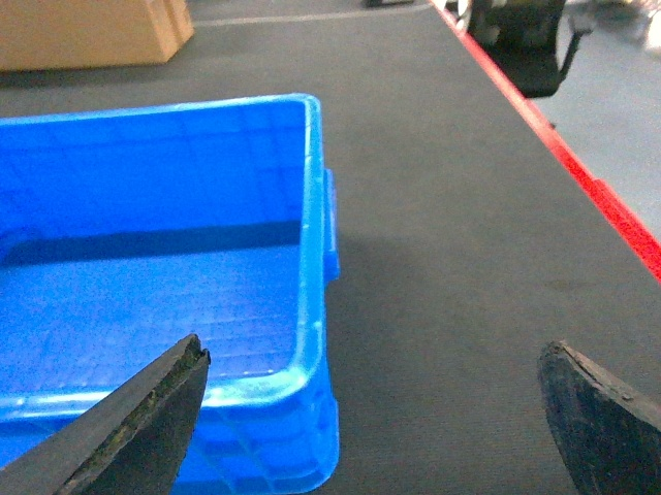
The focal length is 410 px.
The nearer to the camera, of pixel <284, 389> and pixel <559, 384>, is pixel <559, 384>.
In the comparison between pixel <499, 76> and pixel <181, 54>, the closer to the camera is pixel <499, 76>.
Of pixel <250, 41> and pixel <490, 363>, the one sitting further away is pixel <250, 41>.
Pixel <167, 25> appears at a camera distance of 108.1cm.
